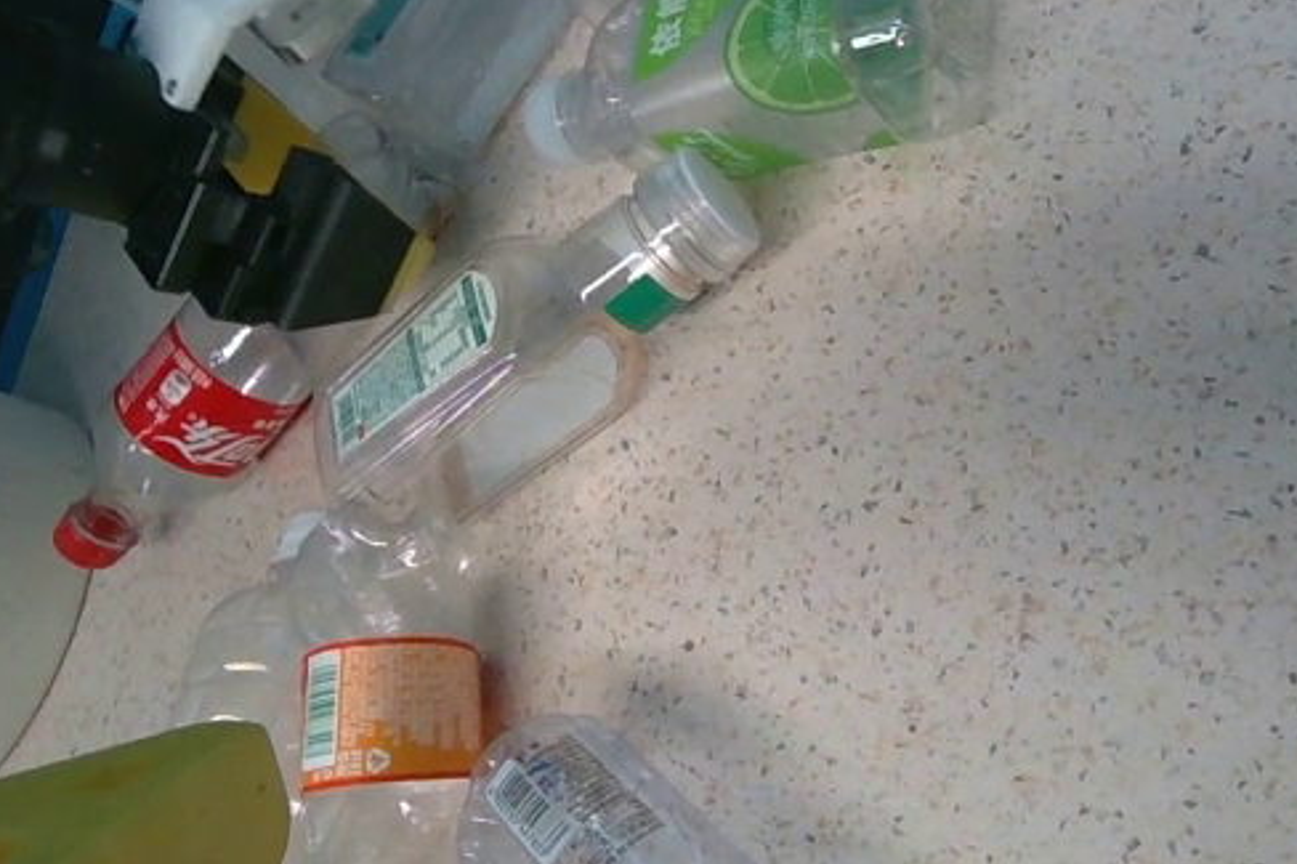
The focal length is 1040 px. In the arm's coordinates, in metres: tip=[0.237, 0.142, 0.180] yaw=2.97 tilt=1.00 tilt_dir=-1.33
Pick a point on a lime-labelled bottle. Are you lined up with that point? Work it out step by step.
Lime-labelled bottle: pixel (838, 43)
Spot straight below the gripper: (1209, 815)
Gap right in the image ≈ -0.053 m
Gap up in the image ≈ 0.194 m
Image right, in the arm's axes = (cos(yaw), sin(yaw)) = (cos(2.97), sin(2.97)) = (-0.985, 0.171)
Image up, in the arm's axes = (-sin(yaw), cos(yaw)) = (-0.171, -0.985)
Move = gap right × image right + gap up × image up = -0.053 × (-0.985, 0.171) + 0.194 × (-0.171, -0.985) = (0.019, -0.200) m
New position = tip + move = (0.237, 0.142) + (0.019, -0.200) = (0.256, -0.058) m
Distance to move = √(0.019² + (-0.200)²) = 0.201 m
Lined up (within 0.02 m)? 0.201 ≥ 0.02, so no
